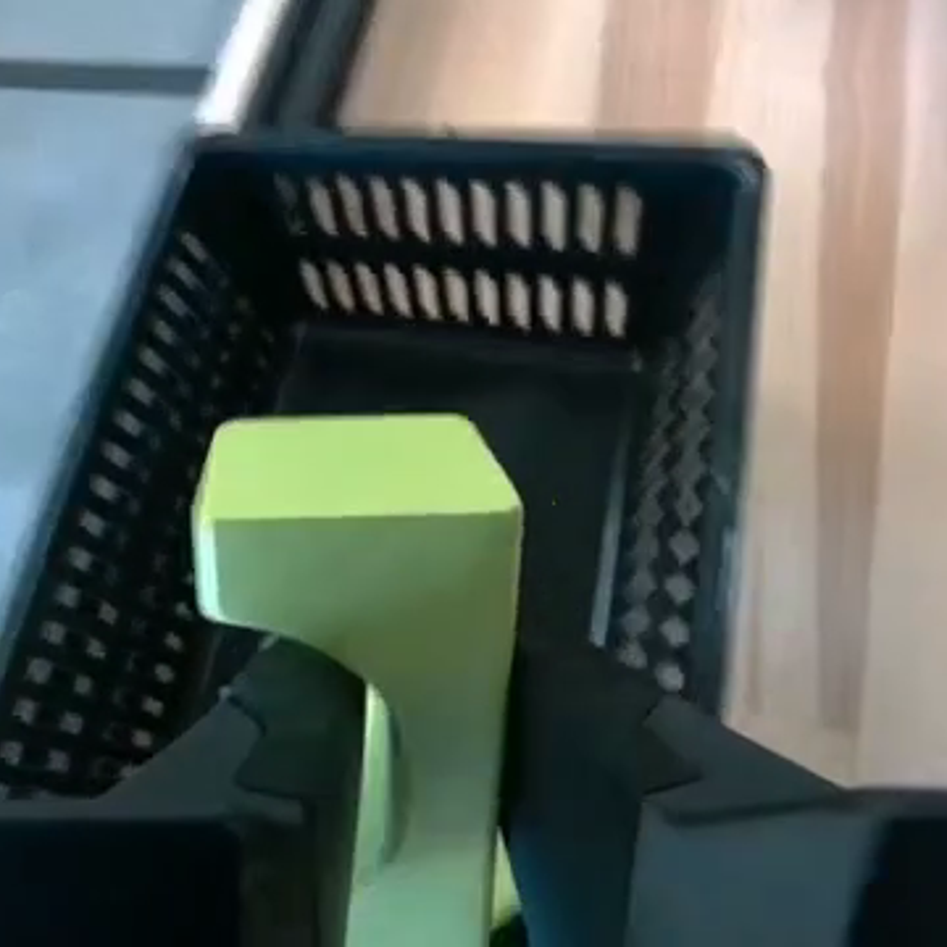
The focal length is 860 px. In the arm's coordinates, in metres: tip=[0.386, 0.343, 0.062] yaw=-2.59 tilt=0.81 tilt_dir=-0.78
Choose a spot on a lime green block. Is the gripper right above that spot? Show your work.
Lime green block: at (369, 566)
Spot straight below the gripper: (427, 629)
Offset right in the image ≈ 0.001 m
Offset up in the image ≈ -0.004 m
Image right, in the arm's axes = (cos(yaw), sin(yaw)) = (cos(-2.59), sin(-2.59)) = (-0.852, -0.524)
Image up, in the arm's axes = (-sin(yaw), cos(yaw)) = (0.524, -0.852)
Move = offset right * image right + offset up * image up = 0.001 * (-0.852, -0.524) + (-0.004) * (0.524, -0.852) = (-0.003, 0.003) m
New position = tip + move = (0.386, 0.343) + (-0.003, 0.003) = (0.383, 0.346) m
Distance to move = sqrt((-0.003)^2 + 0.003^2) = 0.004 m
Lined up (within 0.02 m)? 0.004 < 0.02, so yes
